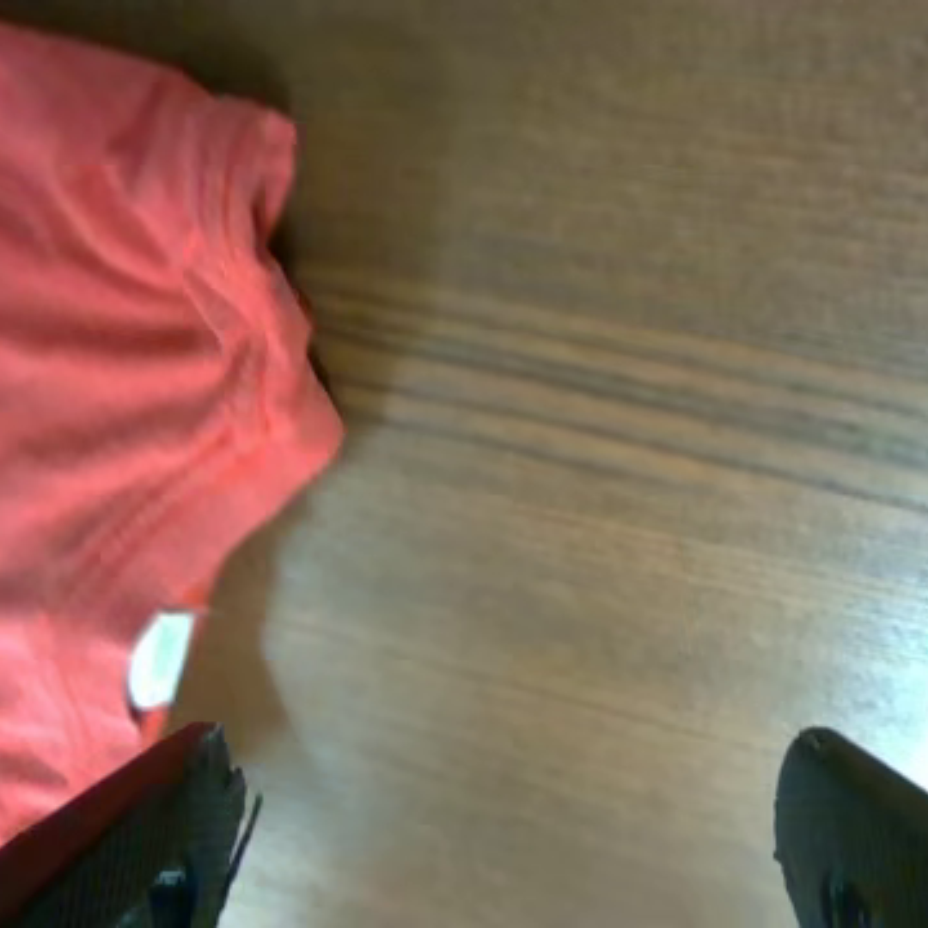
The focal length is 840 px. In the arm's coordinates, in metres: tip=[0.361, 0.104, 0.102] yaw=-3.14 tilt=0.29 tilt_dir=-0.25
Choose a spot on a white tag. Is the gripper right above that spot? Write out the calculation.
White tag: at (161, 648)
Where the gripper would land: (640, 452)
Offset right in the picture ≈ -0.122 m
Offset up in the picture ≈ -0.061 m
Picture right, in the arm's axes = (cos(yaw), sin(yaw)) = (cos(-3.14), sin(-3.14)) = (-1.000, -0.002)
Picture up, in the arm's axes = (-sin(yaw), cos(yaw)) = (0.002, -1.000)
Move = offset right × picture right + offset up × picture up = -0.122 × (-1.000, -0.002) + (-0.061) × (0.002, -1.000) = (0.122, 0.061) m
Target = tip + move = (0.361, 0.104) + (0.122, 0.061) = (0.483, 0.165) m
Distance to move = √(0.122² + 0.061²) = 0.136 m
Lined up (within 0.02 m)? 0.136 ≥ 0.02, so no
